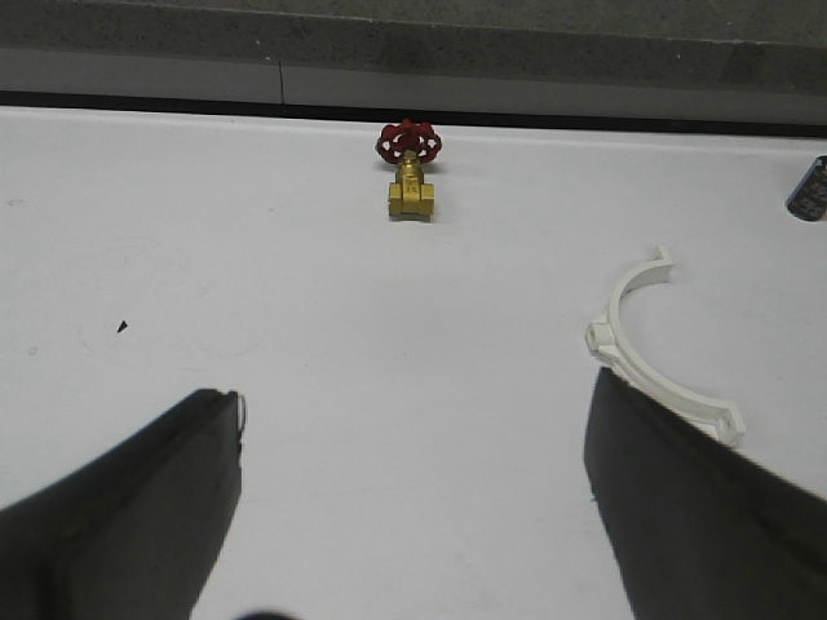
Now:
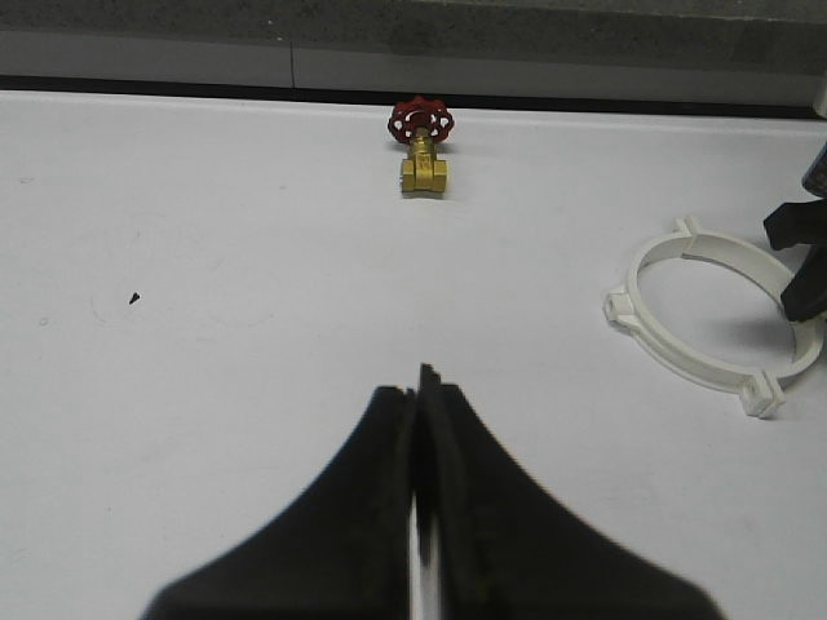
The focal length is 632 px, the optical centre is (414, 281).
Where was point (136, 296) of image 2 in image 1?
[124, 324]
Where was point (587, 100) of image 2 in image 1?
[576, 117]
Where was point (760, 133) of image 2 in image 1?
[748, 153]
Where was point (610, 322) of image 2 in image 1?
[592, 351]
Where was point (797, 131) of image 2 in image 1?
[786, 150]
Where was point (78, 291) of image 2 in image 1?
[66, 319]
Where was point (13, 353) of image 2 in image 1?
[2, 384]
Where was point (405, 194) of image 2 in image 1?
[392, 217]
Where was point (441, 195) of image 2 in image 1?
[428, 218]
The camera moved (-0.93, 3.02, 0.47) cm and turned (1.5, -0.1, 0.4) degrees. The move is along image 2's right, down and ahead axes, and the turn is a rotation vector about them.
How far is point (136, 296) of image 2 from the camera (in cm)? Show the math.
Match in image 1: (124, 324)
Lens distortion: small
With the camera's turn undone = (124, 324) rotated by (-1.5, 0.1, -0.4) degrees = (125, 343)
Parallax in y = 343 - 296 = 47 px
Pixels from centre = 343 - 281 = 62 px
Depth = (focal length · move down - pixels from centre · move ahead) / parallax = (632 · 3.02 - 62 · 0.47) / 47 = (1908.64 - 29.14) / 47 = 1879.5 / 47 = 40.0 cm
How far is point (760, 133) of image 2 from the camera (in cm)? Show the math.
Match in image 1: (748, 153)
Lens distortion: small
With the camera's turn undone = (748, 153) rotated by (-1.5, 0.1, -0.4) degrees = (747, 168)
Parallax in y = 168 - 133 = 35 px
Pixels from centre = 168 - 281 = -113 px
Depth = (focal length · move down - pixels from centre · move ahead) / parallax = (632 · 3.02 - (-113) · 0.47) / 35 = (1908.64 - (-53.11)) / 35 = 1961.75 / 35 = 56.0 cm
